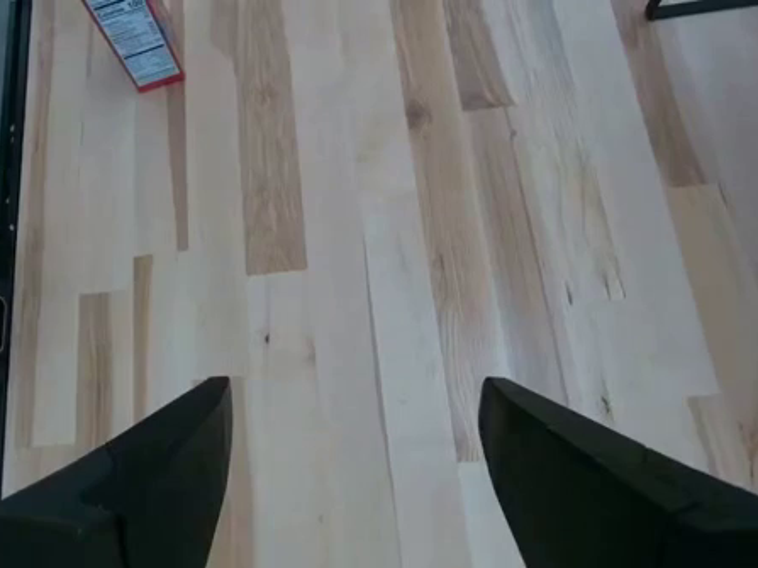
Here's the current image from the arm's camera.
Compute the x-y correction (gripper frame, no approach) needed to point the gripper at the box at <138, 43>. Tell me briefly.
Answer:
Shift 14 centimeters left and 10 centimeters up.
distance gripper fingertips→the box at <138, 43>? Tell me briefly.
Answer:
The box at <138, 43> is 40 centimeters away.
